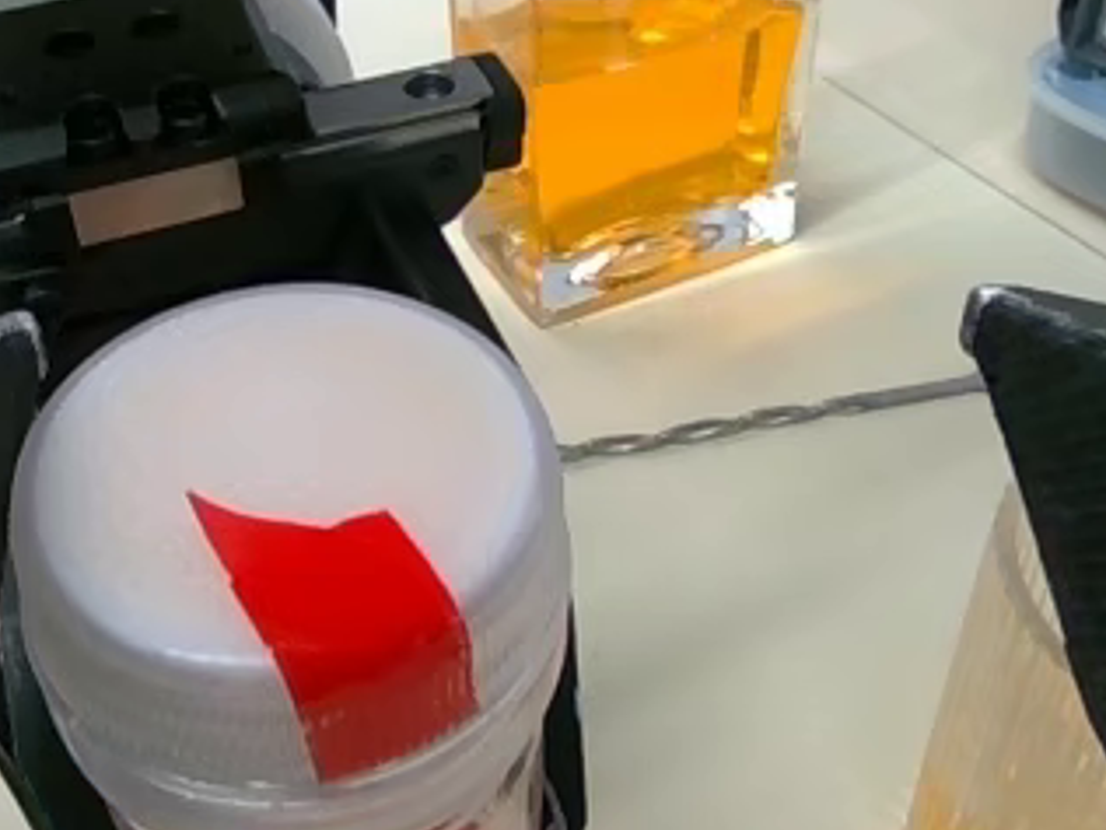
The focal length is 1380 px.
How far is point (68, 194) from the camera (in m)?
0.14
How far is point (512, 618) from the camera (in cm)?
8.7
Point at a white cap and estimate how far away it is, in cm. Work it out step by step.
Position in the image: (292, 534)
Edges: (23, 604), (565, 542)
Size in pixels = √((565 − 23)² + (604 − 542)²) = 546 px
Physical size ≈ 3.6 cm
Distance = focal length × physical size ÷ size in pixels = 1380 × 3.6 ÷ 546 = 9.1 cm
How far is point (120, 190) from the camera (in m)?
0.14
